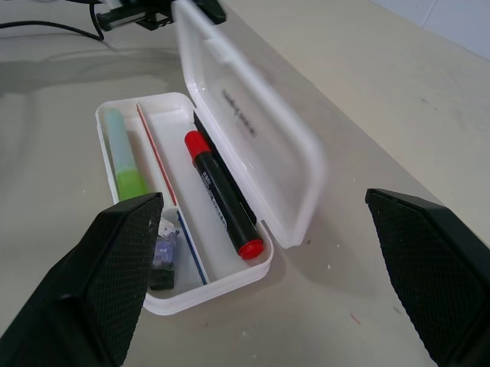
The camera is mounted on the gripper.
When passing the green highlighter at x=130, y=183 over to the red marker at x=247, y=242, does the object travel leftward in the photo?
no
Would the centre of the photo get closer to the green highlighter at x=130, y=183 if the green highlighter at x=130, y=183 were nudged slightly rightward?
yes
